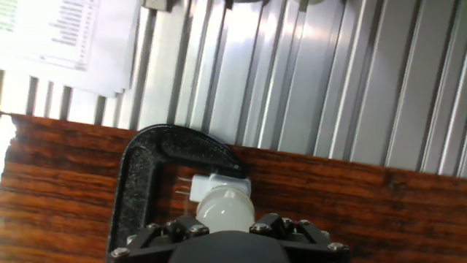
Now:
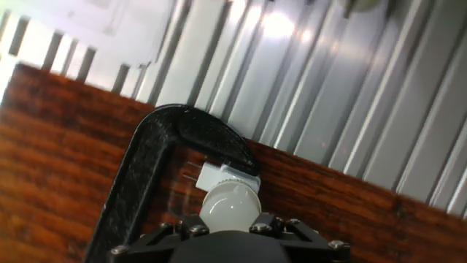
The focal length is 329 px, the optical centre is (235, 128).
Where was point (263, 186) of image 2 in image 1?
[255, 186]
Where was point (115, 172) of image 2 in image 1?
[112, 201]
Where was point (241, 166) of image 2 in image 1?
[228, 171]
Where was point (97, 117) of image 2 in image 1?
[85, 152]
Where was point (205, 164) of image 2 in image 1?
[194, 176]
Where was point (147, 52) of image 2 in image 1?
[119, 81]
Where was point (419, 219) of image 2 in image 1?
[413, 188]
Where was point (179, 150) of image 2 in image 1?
[168, 168]
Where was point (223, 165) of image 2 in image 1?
[212, 174]
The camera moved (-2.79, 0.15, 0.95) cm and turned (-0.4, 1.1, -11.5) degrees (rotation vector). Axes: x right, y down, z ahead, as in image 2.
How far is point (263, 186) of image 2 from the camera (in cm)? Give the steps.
In image 1: (255, 186)
Lens distortion: small
With the camera's turn undone = (255, 186) rotated by (0.4, -1.1, 11.5) degrees = (237, 186)
Parallax in x = 237 − 263 = -26 px
Pixels from centre = 237 − 235 = 2 px
Depth = (focal length × move right − pixels from centre × move ahead) ÷ parallax = (329 × (-2.79) − 2 × 0.95) ÷ (-26) = (-917.91 − 1.9) ÷ (-26) = -919.81 ÷ (-26) = 35.4 cm
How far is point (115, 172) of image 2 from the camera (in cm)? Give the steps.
In image 1: (112, 201)
Lens distortion: small
With the camera's turn undone = (112, 201) rotated by (0.4, -1.1, 11.5) degrees = (93, 172)
Parallax in x = 93 − 115 = -22 px
Pixels from centre = 93 − 235 = -142 px
Depth = (focal length × move right − pixels from centre × move ahead) ÷ parallax = (329 × (-2.79) − (-142) × 0.95) ÷ (-22) = (-917.91 − (-134.9)) ÷ (-22) = -783.01 ÷ (-22) = 35.6 cm
